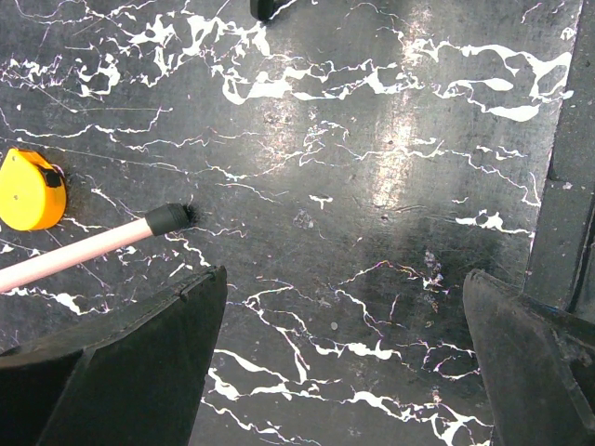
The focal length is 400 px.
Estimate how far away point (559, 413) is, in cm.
8.2
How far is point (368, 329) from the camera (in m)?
0.26
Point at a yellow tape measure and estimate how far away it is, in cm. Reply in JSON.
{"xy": [28, 190], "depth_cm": 31.3}
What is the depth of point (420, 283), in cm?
25.1
